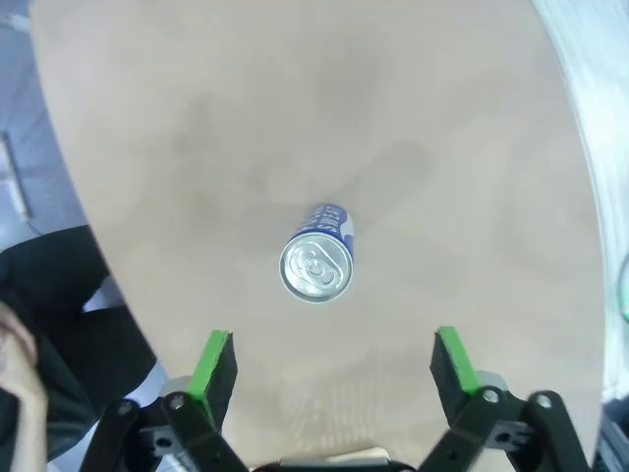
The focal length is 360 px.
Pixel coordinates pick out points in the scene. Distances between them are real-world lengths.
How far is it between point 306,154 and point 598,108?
1.607 feet

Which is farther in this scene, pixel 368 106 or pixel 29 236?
pixel 29 236

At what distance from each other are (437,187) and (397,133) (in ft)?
0.224

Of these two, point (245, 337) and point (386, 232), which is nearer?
point (386, 232)

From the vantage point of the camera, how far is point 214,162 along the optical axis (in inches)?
14.22

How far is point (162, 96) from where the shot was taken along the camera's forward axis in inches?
13.65

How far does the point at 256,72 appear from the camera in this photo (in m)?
0.332

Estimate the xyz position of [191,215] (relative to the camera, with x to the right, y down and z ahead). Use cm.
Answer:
(-13.6, -2.9, 37.9)

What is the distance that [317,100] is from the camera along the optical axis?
0.335 m

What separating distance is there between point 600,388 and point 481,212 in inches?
14.95

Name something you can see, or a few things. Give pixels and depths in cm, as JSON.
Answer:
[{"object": "blue-and-white can", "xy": [316, 260], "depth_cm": 24.3}]

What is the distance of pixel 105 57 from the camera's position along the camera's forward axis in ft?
1.110

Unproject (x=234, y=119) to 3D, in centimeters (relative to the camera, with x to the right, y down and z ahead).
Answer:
(-8.2, -12.7, 34.7)

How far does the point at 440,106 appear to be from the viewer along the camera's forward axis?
32.4 centimetres

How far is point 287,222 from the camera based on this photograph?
371 mm

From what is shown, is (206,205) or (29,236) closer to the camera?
(206,205)

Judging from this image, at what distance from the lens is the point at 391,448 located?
0.443 metres

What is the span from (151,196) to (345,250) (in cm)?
25.6
